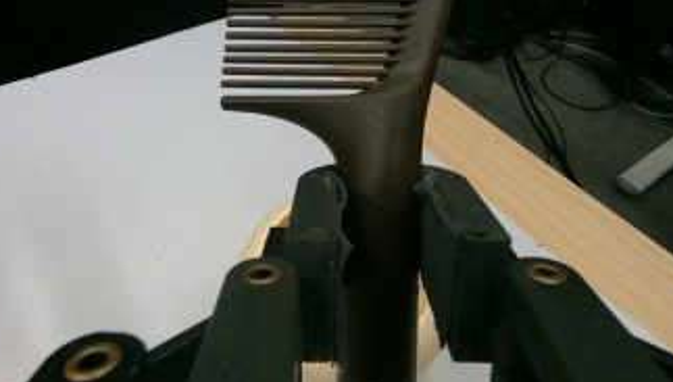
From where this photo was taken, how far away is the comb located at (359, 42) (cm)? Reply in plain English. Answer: The z-distance from the camera to the comb located at (359, 42) is 9 cm.
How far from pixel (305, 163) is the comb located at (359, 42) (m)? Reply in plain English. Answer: A straight line from the comb located at (359, 42) to pixel (305, 163) would be 0.28 m long.
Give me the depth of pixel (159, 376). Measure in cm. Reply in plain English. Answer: From where the picture was taken, pixel (159, 376) is about 6 cm away.
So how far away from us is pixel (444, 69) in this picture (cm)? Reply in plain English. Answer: The depth of pixel (444, 69) is 154 cm.
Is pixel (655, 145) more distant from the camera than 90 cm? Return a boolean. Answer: True
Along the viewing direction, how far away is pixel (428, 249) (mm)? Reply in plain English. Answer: Pixel (428, 249) lies at roughly 91 mm from the camera.
